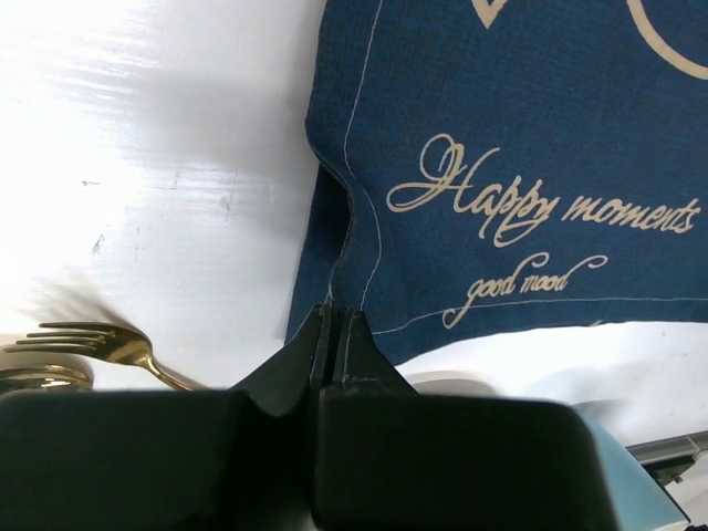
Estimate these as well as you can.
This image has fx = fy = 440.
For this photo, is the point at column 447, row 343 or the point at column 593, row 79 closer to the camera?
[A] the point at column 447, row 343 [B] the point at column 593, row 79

[B]

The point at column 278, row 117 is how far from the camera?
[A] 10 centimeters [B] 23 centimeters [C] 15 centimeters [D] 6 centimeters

[C]

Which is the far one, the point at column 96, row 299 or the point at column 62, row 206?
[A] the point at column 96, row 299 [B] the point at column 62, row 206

[A]

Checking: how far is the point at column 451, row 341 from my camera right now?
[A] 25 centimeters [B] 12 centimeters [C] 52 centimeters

[A]

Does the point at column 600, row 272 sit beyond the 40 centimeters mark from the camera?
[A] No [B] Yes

[A]

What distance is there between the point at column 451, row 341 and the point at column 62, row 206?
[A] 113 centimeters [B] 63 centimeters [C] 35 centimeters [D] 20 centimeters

[D]

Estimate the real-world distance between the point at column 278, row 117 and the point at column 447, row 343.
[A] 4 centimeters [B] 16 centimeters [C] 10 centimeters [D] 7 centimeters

[B]

